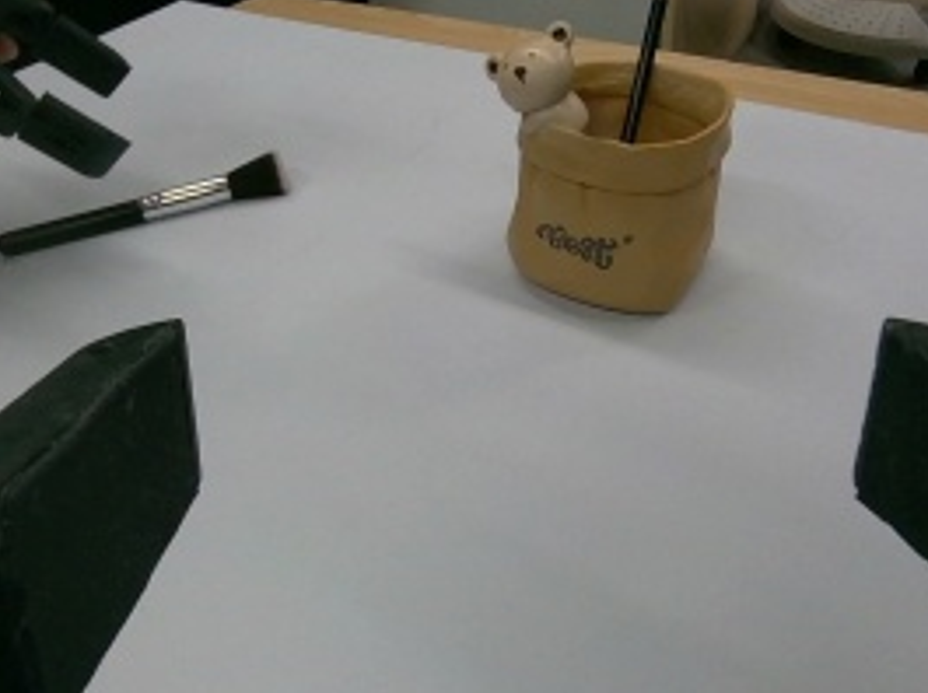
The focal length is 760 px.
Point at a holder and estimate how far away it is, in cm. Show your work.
Position in the image: (618, 208)
Opposite edges: (518, 166), (714, 203)
Apparent span = sqrt((714 - 518)^2 + (203 - 166)^2) = 199 px
True span ≈ 7.3 cm
Distance = focal length * true span / apparent span = 760 * 7.3 / 199 = 27.9 cm
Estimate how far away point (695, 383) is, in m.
0.27
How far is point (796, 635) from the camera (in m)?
0.20
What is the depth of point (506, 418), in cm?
26.8
